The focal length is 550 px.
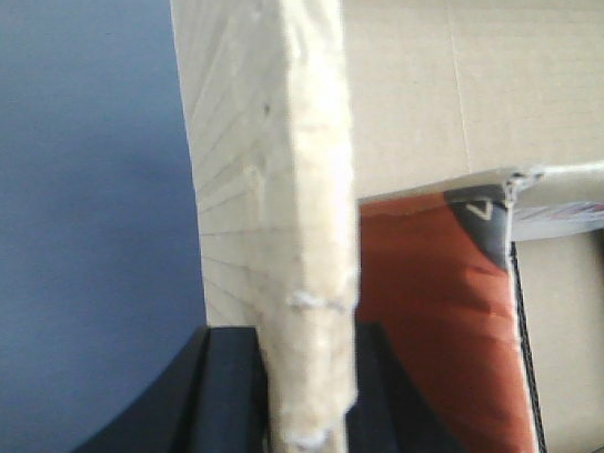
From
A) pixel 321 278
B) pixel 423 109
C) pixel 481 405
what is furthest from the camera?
pixel 423 109

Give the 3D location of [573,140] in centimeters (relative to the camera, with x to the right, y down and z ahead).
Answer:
(16.3, -5.2, 33.7)

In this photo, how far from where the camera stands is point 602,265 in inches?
13.56

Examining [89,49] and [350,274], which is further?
[89,49]

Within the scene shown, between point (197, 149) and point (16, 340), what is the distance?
0.330 m

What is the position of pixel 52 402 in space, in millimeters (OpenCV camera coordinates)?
(-194, 137, 428)

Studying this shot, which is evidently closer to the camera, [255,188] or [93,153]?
[255,188]

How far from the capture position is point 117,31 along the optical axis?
0.555m

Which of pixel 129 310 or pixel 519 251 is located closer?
pixel 519 251

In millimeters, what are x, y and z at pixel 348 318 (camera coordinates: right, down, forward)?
(7, 14, 83)

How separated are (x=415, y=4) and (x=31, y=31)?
0.405 meters

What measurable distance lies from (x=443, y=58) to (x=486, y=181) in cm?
20.3

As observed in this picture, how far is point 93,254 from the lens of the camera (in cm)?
47.3

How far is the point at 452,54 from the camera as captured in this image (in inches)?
12.18

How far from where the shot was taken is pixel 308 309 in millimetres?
81

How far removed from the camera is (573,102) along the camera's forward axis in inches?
13.37

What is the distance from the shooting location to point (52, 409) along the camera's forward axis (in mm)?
427

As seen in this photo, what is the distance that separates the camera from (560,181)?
0.135 m

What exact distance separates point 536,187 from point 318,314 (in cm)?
7.5

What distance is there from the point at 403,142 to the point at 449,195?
16.7 centimetres

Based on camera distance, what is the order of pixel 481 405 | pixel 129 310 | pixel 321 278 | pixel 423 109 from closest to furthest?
1. pixel 321 278
2. pixel 481 405
3. pixel 423 109
4. pixel 129 310

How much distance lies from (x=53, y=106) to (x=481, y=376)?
0.494 m

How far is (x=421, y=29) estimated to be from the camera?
30.2cm
